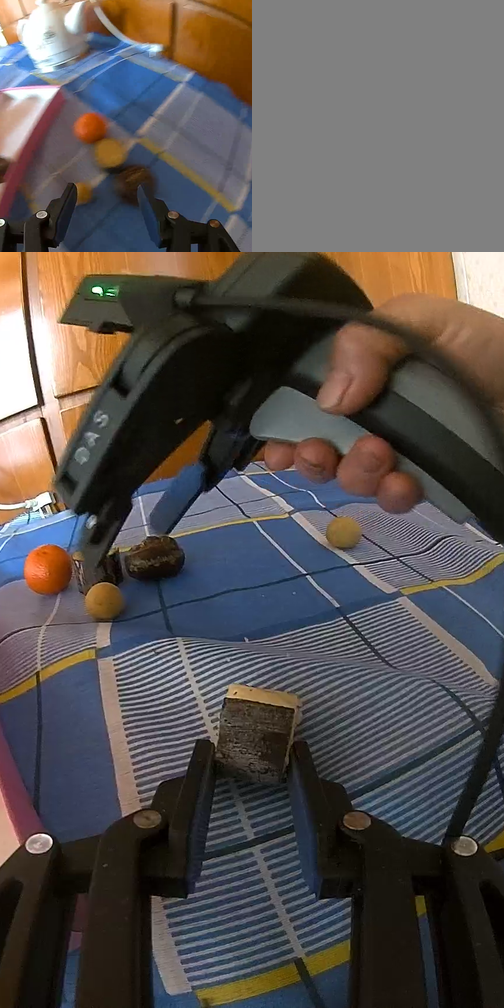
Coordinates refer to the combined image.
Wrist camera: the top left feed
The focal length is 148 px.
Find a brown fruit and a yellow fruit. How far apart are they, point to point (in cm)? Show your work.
Brown fruit: at (133, 179), depth ≈ 14.5 cm
Yellow fruit: at (109, 152), depth ≈ 15.9 cm
Offset across the image ≈ 3.6 cm
Depth offset = 15.9 − 14.5 = 1.4 cm
Distance = √(offset across the image² + depth offset²) = √(3.6² + 1.4²) = 3.9 cm
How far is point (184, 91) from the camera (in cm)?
22.2
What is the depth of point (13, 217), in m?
0.15
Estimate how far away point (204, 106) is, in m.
0.20
